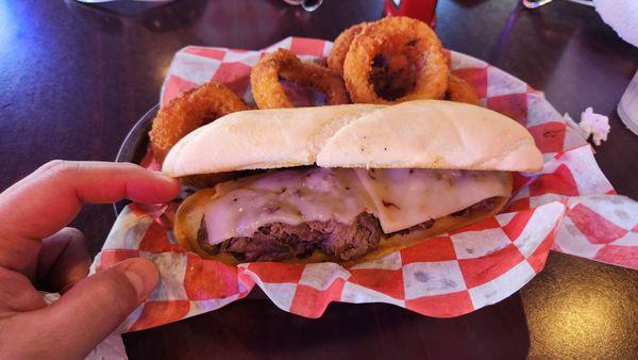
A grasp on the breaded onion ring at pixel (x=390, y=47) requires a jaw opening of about sixty-six millimetres.
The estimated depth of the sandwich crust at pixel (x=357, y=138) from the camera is two hundred eighty-seven millimetres.
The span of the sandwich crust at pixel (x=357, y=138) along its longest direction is one hundred eighty-seven millimetres.
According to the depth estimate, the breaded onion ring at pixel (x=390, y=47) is three hundred eighty-one millimetres from the camera.
